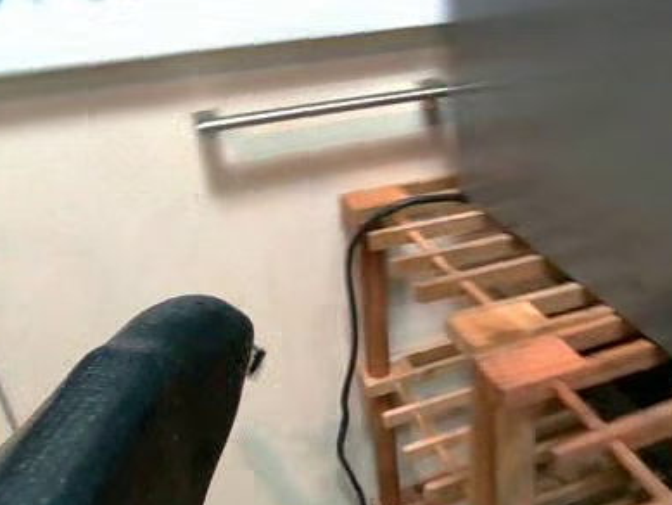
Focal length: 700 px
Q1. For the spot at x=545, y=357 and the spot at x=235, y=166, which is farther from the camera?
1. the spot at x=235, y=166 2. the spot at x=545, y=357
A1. 1

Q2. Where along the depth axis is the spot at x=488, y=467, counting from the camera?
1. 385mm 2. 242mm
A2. 1

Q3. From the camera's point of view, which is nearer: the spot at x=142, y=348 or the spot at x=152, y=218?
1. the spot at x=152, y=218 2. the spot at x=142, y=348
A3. 2

